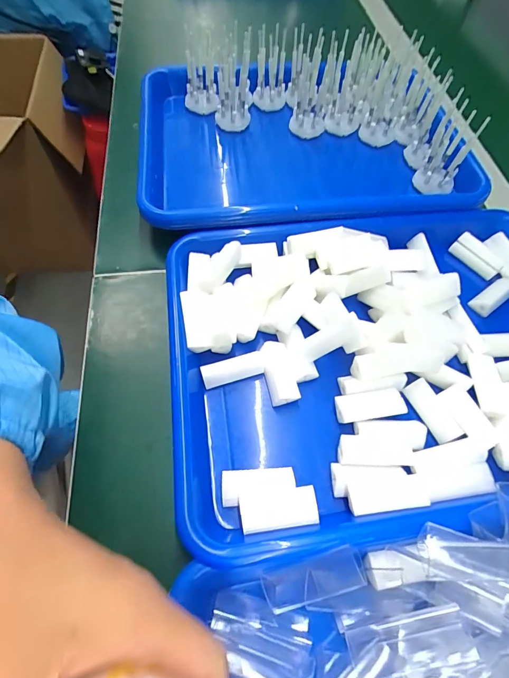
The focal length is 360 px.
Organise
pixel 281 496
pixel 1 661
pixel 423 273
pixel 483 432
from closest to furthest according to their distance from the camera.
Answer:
1. pixel 1 661
2. pixel 281 496
3. pixel 483 432
4. pixel 423 273

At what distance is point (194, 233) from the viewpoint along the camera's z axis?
0.311 meters

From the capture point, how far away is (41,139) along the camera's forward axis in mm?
798

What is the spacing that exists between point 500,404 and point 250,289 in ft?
0.652

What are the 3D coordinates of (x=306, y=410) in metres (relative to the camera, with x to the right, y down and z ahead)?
(0.038, 0.052, 0.266)

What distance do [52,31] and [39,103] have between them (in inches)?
10.10

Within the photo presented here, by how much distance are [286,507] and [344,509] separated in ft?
0.134

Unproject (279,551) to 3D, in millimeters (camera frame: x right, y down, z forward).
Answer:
(14, 116, 198)

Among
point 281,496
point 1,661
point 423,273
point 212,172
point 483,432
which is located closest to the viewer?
point 1,661

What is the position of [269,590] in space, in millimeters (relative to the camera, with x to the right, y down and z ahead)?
(8, 142, 206)

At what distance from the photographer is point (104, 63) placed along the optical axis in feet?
2.706

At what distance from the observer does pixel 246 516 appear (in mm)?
214

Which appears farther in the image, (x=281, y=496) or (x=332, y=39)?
(x=332, y=39)

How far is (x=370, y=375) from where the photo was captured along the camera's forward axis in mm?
262

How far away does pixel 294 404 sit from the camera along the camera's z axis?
267mm

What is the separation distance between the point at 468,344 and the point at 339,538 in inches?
6.81

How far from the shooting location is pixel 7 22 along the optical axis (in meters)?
0.918

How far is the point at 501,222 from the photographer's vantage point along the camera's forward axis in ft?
1.090

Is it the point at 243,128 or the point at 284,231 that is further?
the point at 243,128

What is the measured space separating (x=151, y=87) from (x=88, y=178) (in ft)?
1.820

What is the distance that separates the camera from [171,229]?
0.316 metres

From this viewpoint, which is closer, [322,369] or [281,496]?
[281,496]

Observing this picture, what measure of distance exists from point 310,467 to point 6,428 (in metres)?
0.177
